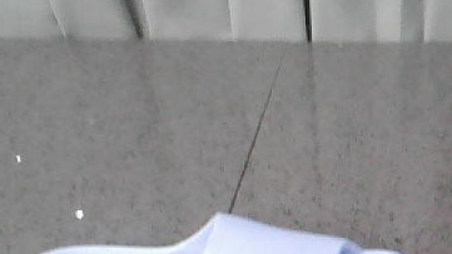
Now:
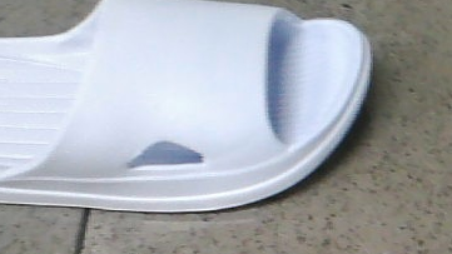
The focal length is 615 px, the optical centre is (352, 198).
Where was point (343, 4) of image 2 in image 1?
[395, 239]
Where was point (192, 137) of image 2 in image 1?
out of view
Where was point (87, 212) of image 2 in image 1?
out of view
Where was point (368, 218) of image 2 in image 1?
out of view
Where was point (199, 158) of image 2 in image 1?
out of view
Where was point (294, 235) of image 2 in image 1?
out of view
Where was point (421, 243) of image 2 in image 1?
out of view
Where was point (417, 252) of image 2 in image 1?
out of view
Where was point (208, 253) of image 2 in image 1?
out of view
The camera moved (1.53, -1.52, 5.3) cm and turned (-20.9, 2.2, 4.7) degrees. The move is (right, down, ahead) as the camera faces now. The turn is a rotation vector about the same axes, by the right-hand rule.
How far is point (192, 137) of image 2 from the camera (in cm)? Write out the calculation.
Same point in image 1: out of view, so can't triangulate
Estimated depth ≈ 26.3 cm
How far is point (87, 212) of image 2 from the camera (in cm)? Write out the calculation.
Same point in image 1: out of view, so can't triangulate
Estimated depth ≈ 28.8 cm
